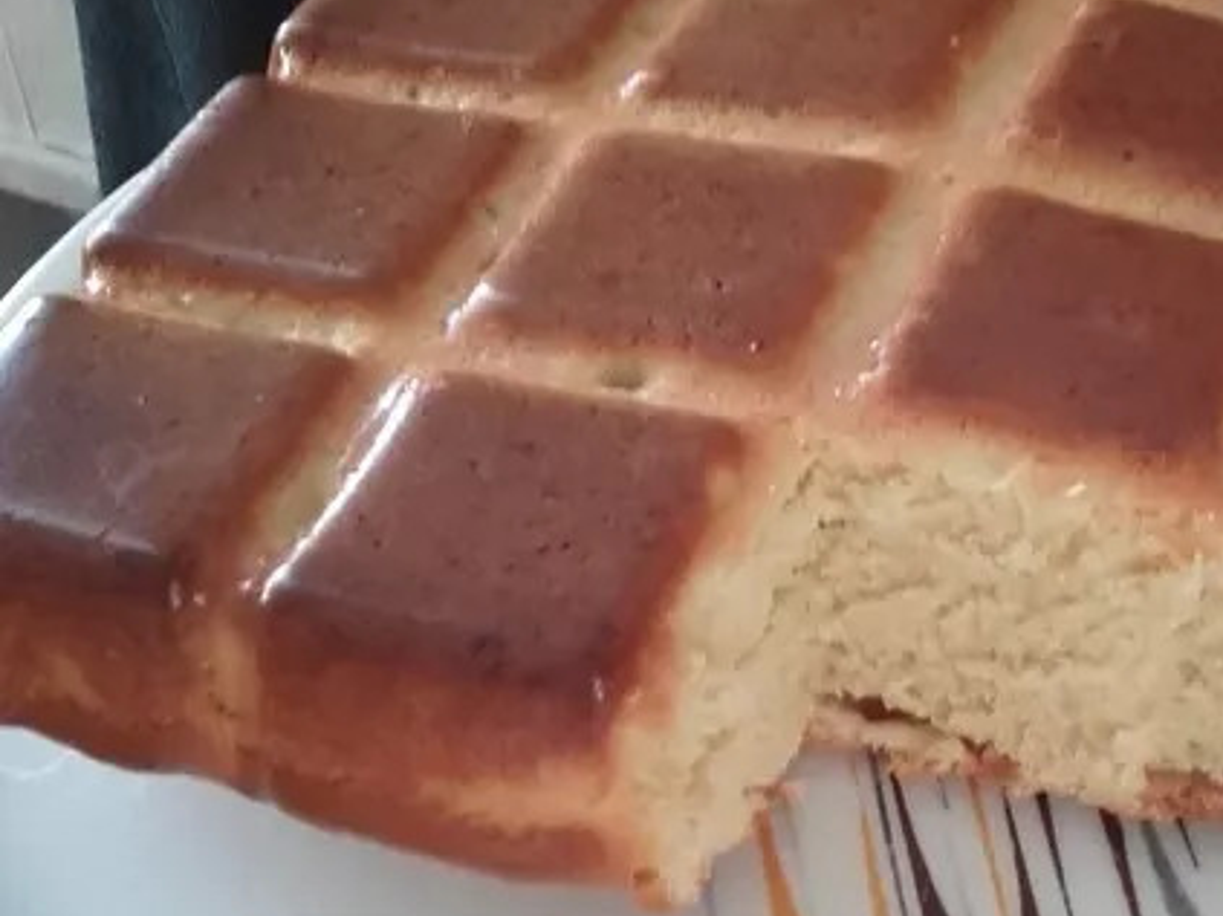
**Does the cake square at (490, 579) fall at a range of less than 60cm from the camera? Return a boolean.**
true

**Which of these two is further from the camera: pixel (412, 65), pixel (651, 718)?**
pixel (412, 65)

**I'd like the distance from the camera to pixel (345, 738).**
38.9cm

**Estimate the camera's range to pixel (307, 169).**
43.4cm

